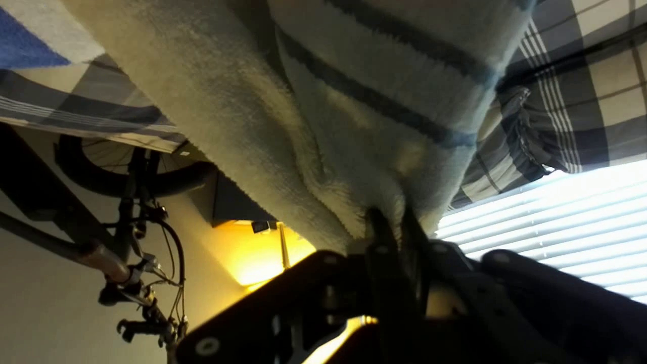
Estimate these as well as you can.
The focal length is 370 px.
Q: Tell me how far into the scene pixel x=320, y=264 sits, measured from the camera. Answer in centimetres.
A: 12 centimetres.
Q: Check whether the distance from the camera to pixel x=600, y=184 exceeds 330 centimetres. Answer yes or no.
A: No.
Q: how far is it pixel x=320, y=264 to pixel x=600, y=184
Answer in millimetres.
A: 1611 millimetres.
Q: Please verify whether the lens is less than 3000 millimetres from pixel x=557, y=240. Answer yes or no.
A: Yes.
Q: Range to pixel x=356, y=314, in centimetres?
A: 13 centimetres.
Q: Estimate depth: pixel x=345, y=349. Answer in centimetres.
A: 9 centimetres.
